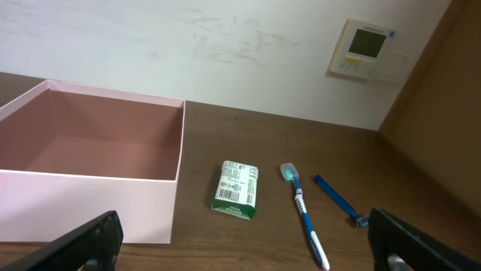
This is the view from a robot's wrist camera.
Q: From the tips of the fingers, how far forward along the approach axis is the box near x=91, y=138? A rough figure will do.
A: ~11 inches.
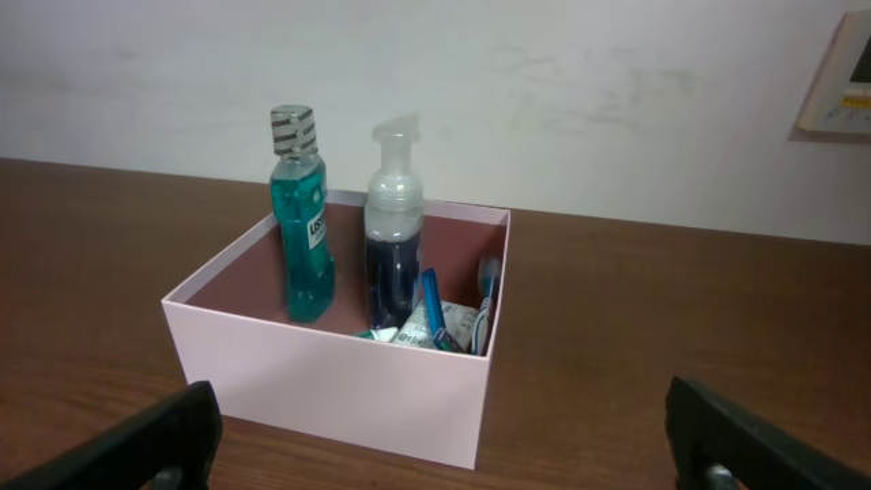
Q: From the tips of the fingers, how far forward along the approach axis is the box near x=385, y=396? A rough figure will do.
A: ~5 inches.
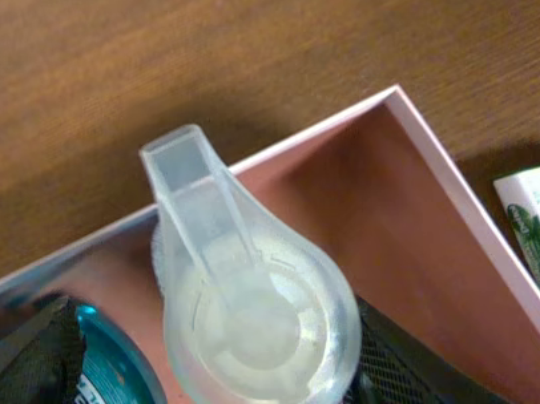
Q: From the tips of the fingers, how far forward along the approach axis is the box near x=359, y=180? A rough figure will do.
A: ~6 inches.
